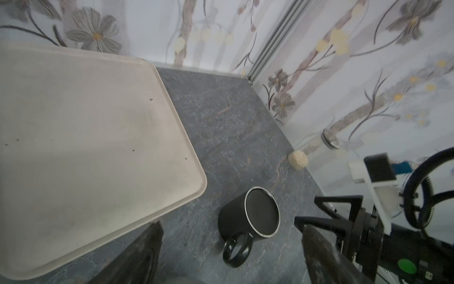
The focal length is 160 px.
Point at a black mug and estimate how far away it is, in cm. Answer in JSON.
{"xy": [249, 216], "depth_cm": 25.8}
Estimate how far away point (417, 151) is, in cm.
46.0
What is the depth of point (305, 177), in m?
0.571
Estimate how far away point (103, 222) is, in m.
0.232
